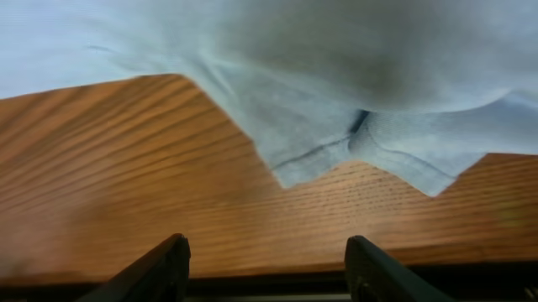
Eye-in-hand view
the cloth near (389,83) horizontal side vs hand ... right
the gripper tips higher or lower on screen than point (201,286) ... higher
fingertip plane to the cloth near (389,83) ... 5.7 cm
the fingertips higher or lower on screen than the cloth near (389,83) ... lower
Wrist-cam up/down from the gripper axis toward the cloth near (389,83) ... up
